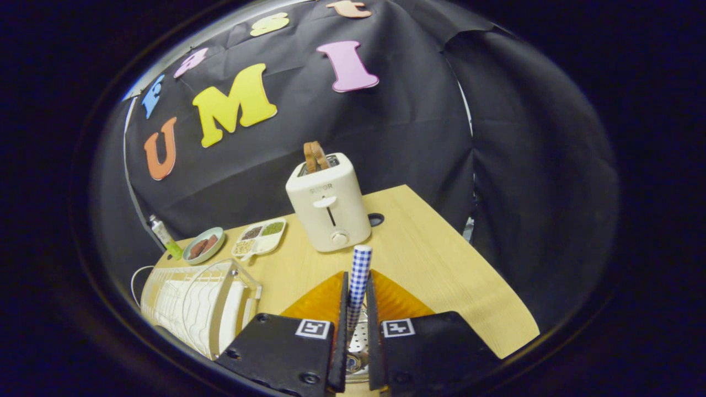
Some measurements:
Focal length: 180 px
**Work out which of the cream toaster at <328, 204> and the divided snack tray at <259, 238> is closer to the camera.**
That would be the cream toaster.

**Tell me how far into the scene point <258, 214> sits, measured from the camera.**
That's 59.5 centimeters.

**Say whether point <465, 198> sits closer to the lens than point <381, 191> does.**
No

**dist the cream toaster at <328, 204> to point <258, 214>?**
Straight line: 46.8 centimeters.

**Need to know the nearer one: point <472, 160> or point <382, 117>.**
point <382, 117>

